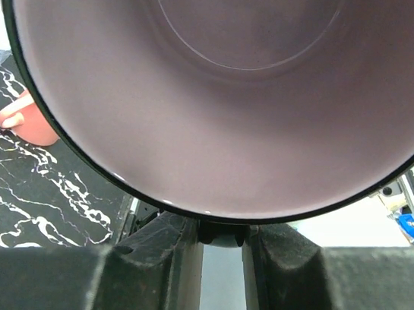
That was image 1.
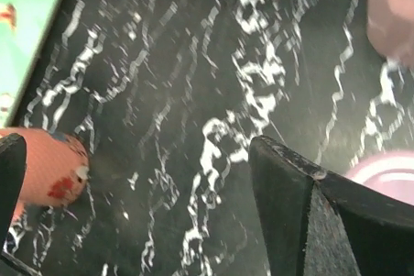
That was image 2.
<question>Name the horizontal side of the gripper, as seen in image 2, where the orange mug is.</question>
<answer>left</answer>
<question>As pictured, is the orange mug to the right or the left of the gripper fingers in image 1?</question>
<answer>left</answer>
